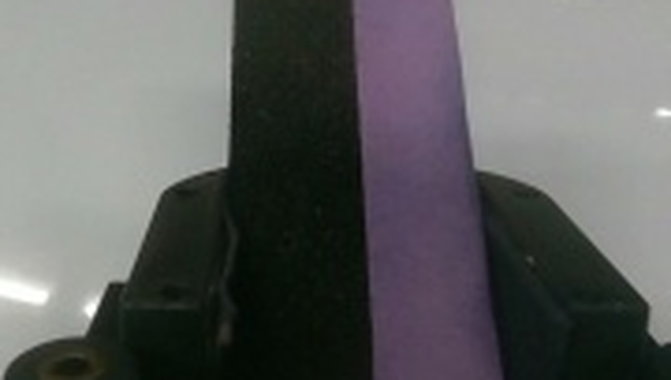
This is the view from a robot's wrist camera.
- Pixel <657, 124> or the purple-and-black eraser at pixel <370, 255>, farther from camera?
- Pixel <657, 124>
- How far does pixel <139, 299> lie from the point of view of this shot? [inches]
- 2.9 inches
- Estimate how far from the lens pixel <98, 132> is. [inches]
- 8.7 inches
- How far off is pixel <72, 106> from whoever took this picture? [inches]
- 8.9 inches
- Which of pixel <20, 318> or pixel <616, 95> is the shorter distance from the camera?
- Pixel <20, 318>
